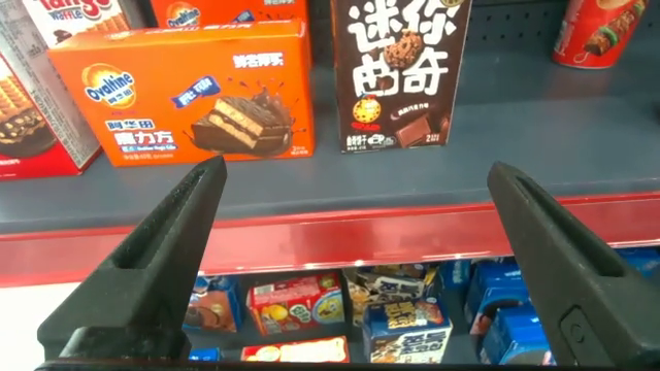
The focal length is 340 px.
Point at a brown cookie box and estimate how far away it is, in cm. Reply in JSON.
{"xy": [401, 72], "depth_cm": 24.3}
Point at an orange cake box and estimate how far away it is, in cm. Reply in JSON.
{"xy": [186, 93], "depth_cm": 25.1}
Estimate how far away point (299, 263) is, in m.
0.245
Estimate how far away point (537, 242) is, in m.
0.095
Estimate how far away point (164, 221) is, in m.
0.094
